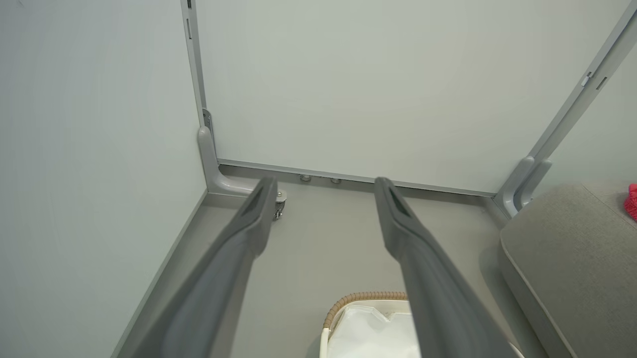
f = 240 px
Pixel x=569, y=230 has a depth from the camera of 43.4cm.
Pixel x=372, y=126 has a depth from the camera of 66.8cm.
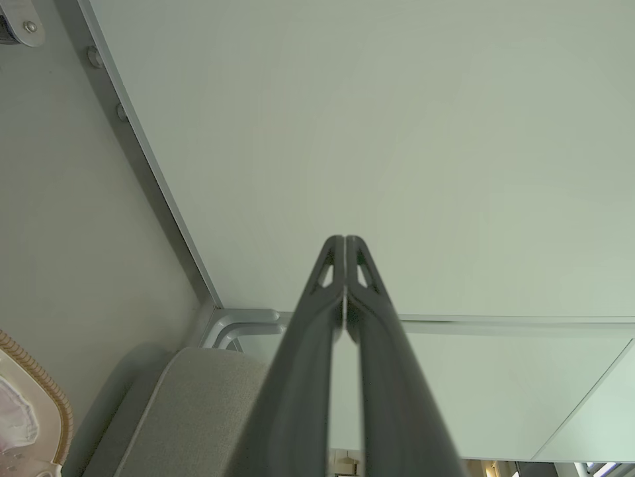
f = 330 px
Pixel x=535, y=201 has a depth from the camera of 56.3cm.
Pixel x=140, y=223 has a depth from the camera of 71.7cm.
